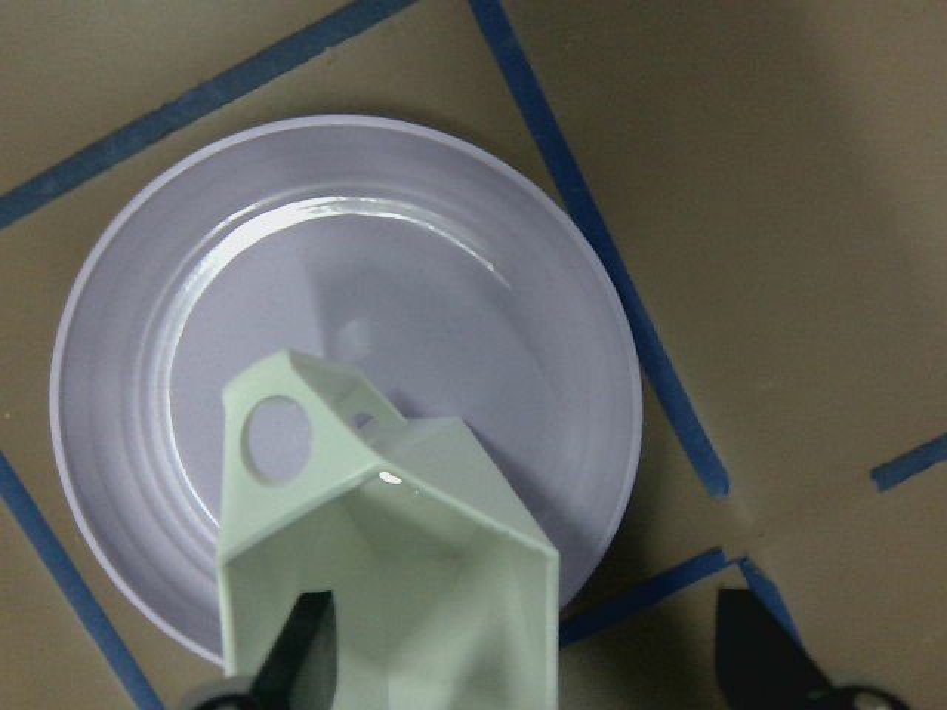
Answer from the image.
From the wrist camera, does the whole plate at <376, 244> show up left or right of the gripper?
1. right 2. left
2
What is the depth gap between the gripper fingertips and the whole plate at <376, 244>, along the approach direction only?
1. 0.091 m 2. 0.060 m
1
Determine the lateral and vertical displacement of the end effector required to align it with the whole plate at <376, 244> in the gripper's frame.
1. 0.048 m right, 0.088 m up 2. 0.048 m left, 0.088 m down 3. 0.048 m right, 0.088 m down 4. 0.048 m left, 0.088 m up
4
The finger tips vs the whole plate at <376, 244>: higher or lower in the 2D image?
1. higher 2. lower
2
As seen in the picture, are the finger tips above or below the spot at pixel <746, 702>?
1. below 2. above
2
